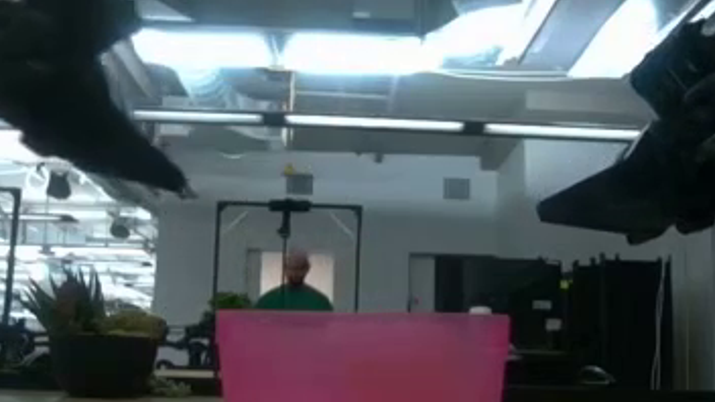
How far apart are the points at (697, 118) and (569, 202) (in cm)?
8.3
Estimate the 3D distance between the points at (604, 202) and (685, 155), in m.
0.049
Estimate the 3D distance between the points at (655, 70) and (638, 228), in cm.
9.6
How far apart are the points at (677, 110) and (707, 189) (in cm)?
7.0
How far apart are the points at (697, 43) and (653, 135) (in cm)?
5.4
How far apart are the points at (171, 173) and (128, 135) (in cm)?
3.3
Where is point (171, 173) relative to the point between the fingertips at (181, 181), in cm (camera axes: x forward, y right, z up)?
-0.9, -0.4, 0.3
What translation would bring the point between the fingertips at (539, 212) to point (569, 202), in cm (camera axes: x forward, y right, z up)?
-1.2, 1.5, 0.5
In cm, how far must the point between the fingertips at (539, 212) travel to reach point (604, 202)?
3.8
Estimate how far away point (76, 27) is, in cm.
39.3
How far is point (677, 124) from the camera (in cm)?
42.2
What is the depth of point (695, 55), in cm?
37.3
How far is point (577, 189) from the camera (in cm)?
39.9
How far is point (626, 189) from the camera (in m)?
0.393
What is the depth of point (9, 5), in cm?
32.5
